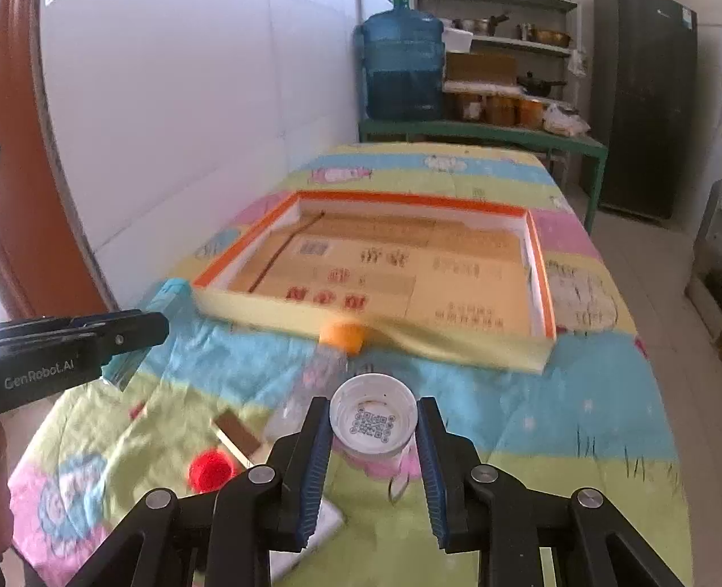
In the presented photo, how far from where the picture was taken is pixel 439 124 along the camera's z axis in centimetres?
98.9

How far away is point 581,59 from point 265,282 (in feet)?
7.05

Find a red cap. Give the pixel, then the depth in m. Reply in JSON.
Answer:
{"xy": [210, 469], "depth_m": 0.180}

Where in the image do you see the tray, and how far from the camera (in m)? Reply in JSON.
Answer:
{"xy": [542, 291], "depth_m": 0.262}

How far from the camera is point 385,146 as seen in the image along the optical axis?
78.8cm

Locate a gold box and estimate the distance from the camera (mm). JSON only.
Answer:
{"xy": [238, 432], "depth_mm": 189}

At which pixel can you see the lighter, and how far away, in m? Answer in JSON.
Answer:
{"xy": [167, 294], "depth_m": 0.201}

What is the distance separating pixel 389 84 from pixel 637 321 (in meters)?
1.18

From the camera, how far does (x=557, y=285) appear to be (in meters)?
0.30

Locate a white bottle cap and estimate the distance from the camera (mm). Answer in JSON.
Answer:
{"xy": [373, 421], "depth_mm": 111}

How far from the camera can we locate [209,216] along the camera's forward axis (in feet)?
1.50

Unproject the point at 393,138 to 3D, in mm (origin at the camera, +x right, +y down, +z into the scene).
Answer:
(104, -527, 1110)

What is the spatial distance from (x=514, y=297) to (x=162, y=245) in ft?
1.29

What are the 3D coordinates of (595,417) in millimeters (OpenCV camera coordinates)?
(159, 82, 187)

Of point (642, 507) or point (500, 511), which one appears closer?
point (500, 511)

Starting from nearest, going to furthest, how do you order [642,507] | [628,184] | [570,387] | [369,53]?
[642,507]
[570,387]
[369,53]
[628,184]

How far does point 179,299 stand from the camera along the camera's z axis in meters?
0.20

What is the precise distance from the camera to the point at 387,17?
845 millimetres

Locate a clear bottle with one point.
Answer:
[320,375]

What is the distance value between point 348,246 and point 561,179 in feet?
7.05

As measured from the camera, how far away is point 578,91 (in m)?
1.53

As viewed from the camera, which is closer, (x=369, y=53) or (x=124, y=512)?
(x=124, y=512)

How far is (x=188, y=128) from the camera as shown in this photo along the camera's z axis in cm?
38.5
